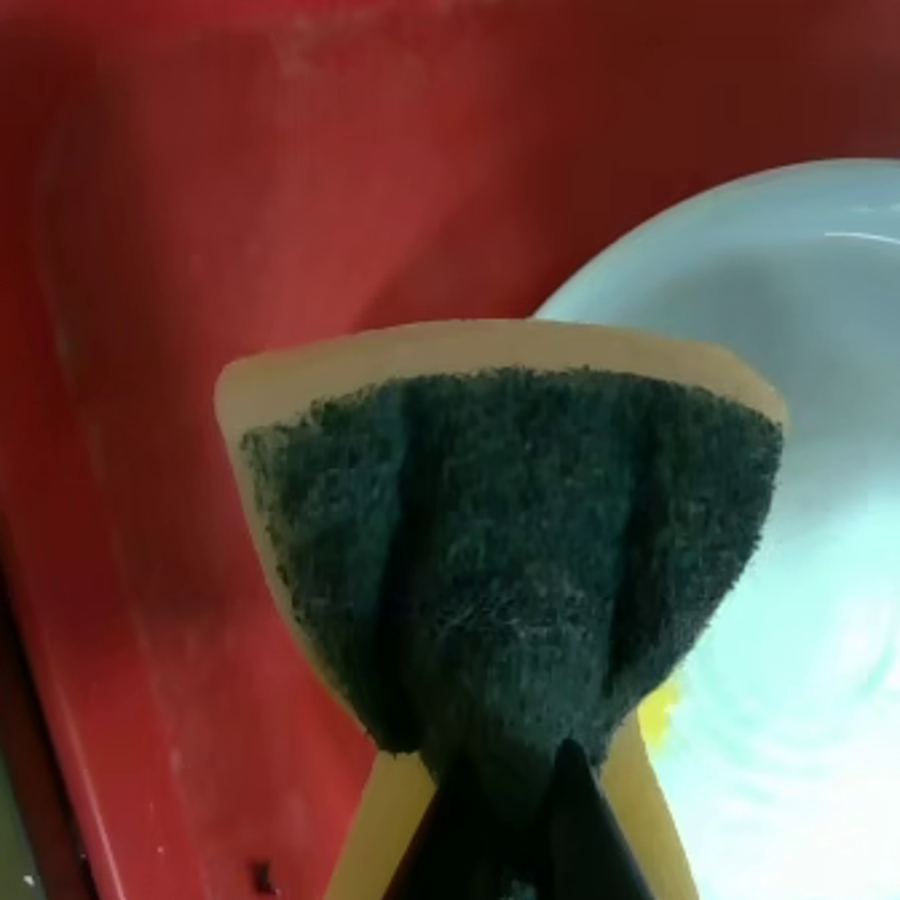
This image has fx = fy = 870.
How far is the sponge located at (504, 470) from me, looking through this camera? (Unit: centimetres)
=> 8.5 centimetres.
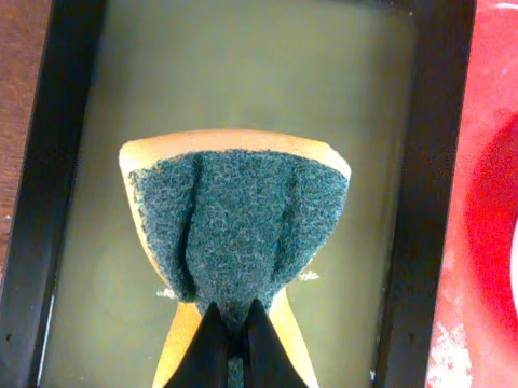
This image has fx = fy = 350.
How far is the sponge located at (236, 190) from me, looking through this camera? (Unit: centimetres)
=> 8.5 centimetres.
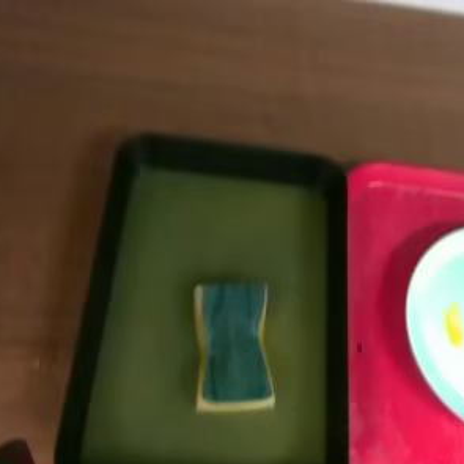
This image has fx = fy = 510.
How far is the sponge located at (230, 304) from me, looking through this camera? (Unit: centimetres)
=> 38.0 centimetres.
